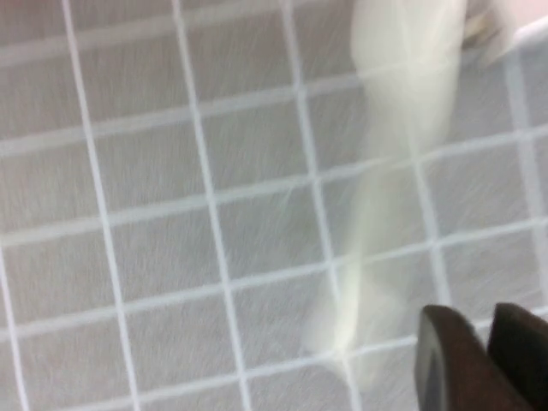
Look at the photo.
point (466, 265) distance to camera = 0.250 meters
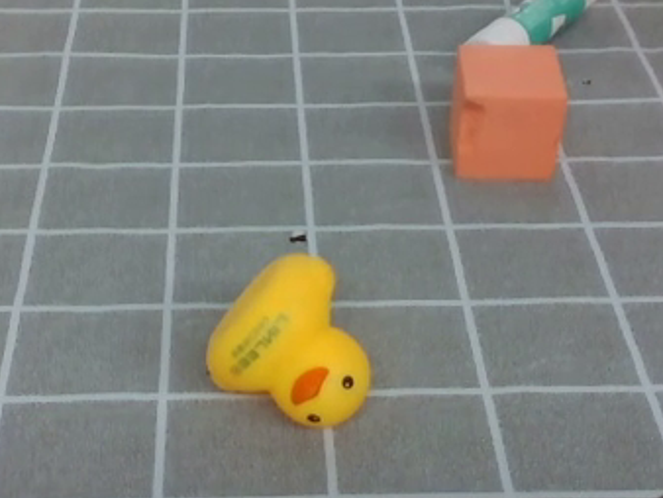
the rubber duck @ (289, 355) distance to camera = 0.334 meters
